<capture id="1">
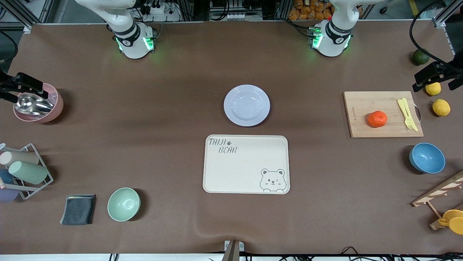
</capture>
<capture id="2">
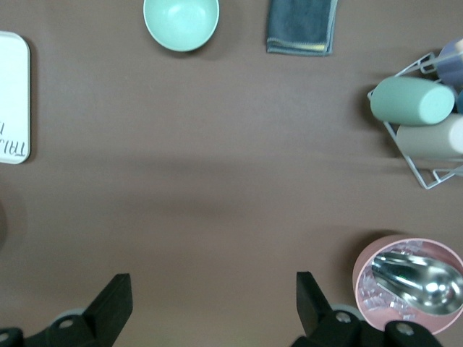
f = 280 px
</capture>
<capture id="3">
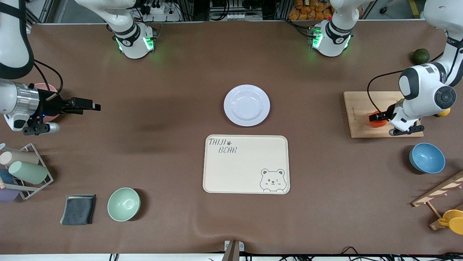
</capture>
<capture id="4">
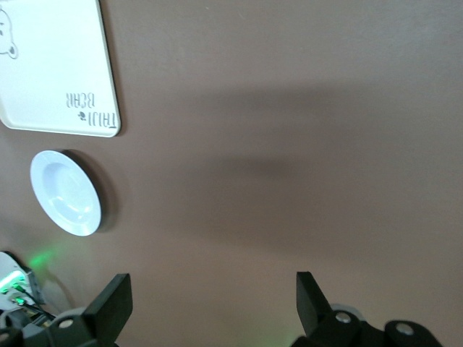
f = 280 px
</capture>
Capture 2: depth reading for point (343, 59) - 535 millimeters.
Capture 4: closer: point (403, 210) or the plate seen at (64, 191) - Point (403, 210).
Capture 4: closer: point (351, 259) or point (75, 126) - Point (351, 259).
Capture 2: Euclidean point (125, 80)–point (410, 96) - 514 millimeters.
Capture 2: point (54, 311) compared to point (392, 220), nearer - Point (392, 220).
